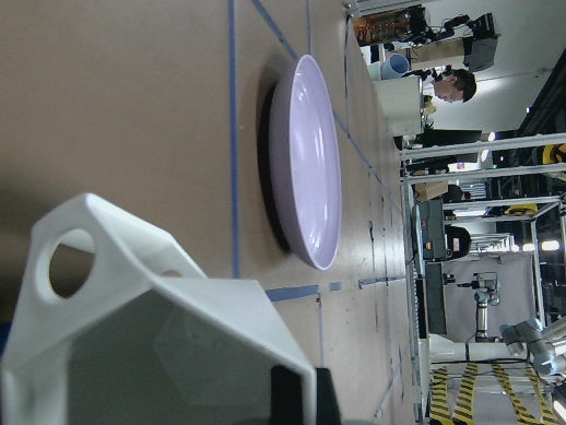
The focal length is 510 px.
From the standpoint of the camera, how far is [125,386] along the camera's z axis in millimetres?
186

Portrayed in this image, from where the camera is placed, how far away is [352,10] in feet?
2.733

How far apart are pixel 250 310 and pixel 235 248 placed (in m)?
0.165

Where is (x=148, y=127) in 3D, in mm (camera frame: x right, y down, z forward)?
(-66, -41, 244)

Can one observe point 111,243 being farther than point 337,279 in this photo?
No

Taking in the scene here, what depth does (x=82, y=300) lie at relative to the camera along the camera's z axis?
13.6 cm

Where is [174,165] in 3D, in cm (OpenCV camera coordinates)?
(-5.7, -2.5, 26.5)

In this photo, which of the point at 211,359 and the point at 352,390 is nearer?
the point at 211,359

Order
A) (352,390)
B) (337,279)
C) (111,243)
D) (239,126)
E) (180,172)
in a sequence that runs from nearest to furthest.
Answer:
1. (111,243)
2. (180,172)
3. (239,126)
4. (337,279)
5. (352,390)

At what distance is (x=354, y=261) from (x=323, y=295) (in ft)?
0.749

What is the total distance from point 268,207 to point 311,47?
280mm

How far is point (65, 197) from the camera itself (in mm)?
184

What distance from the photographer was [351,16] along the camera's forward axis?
33.44 inches

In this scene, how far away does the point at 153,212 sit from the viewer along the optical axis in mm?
243

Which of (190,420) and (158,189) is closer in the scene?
(190,420)

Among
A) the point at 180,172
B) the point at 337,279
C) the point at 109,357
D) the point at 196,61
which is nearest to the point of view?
the point at 109,357

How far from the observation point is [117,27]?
22.4 cm

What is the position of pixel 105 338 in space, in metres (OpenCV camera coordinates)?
(-0.061, 0.043, 0.172)

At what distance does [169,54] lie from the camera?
0.269 metres

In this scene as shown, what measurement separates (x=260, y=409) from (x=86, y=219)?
88mm

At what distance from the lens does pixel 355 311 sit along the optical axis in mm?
777

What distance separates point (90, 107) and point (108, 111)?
1.3cm

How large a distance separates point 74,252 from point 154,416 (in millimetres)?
68
